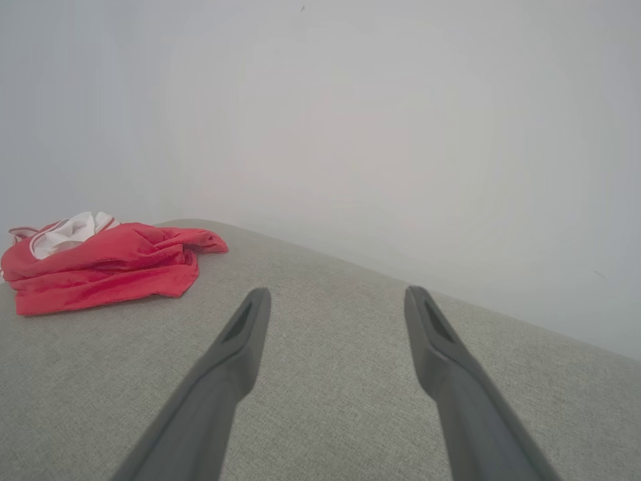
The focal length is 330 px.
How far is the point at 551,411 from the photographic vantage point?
268 millimetres

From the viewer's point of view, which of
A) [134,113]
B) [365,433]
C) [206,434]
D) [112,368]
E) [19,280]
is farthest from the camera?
[134,113]

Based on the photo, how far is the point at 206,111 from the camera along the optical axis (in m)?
0.728

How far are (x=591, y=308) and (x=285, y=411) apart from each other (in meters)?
0.482

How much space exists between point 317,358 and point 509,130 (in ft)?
1.282

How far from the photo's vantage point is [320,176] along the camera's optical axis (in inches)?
24.54

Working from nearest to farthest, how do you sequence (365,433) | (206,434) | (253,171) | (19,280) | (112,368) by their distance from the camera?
(206,434) < (365,433) < (112,368) < (19,280) < (253,171)

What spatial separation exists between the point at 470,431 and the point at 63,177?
1.117 m

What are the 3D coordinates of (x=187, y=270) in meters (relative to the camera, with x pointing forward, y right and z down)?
(0.432, -0.173, 0.039)

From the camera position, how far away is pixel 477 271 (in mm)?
536

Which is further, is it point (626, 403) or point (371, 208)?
point (371, 208)

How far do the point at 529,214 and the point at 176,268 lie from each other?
19.52 inches

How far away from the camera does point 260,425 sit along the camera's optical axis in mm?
253

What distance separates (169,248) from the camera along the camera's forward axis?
1.398 feet

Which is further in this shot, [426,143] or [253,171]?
[253,171]

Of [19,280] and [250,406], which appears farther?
[19,280]

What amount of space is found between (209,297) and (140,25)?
717 mm

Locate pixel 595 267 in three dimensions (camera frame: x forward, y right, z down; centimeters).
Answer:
(44.7, 39.1, 3.9)

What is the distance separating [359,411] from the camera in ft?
0.864

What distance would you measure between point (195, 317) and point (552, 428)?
349 mm

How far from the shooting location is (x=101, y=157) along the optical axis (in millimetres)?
938

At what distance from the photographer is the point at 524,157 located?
43.9 cm

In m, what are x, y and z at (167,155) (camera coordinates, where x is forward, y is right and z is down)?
(0.866, -0.402, -0.223)
